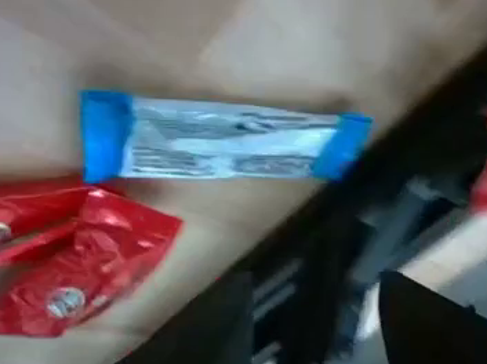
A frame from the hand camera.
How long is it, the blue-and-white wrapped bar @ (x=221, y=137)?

0.103 m

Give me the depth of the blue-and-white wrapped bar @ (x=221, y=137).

0.150 m

